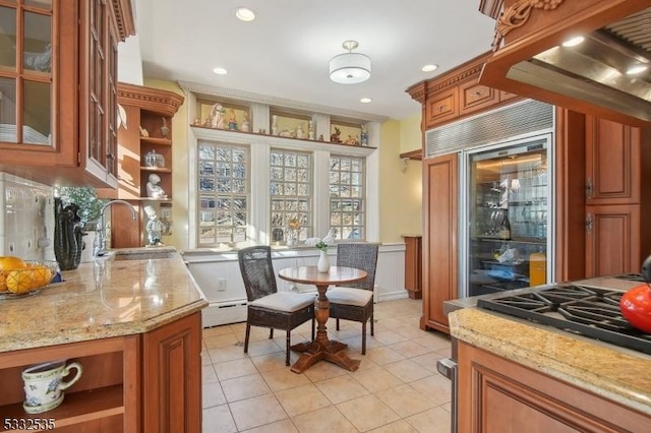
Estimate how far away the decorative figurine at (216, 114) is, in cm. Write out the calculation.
Endpoints: (218, 102), (217, 128)
Real size ≈ 30.1 cm
Size in pixels = √((218 - 217)² + (128 - 102)²) = 26 px
Focal length ≈ 330 px
Distance from the camera = focal length × real size / size in pixels = 330 × 30.1 / 26 = 382.0 cm
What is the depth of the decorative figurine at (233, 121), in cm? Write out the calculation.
Endpoints: (231, 109), (234, 131)
Real size ≈ 26.5 cm
Size in pixels = √((234 - 231)² + (131 - 109)²) = 22 px
Distance from the camera = focal length × real size / size in pixels = 330 × 26.5 / 22 = 397.5 cm
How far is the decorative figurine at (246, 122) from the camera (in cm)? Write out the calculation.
Endpoints: (245, 113), (245, 131)
Real size ≈ 23.0 cm
Size in pixels = 131 - 113 = 18 px
Distance from the camera = focal length × real size / size in pixels = 330 × 23.0 / 18 = 421.7 cm
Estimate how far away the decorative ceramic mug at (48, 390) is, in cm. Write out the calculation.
Endpoints: (21, 373), (83, 373)
Real size ≈ 18.8 cm
Size in pixels = 83 - 21 = 62 px
Distance from the camera = focal length × real size / size in pixels = 330 × 18.8 / 62 = 100.1 cm
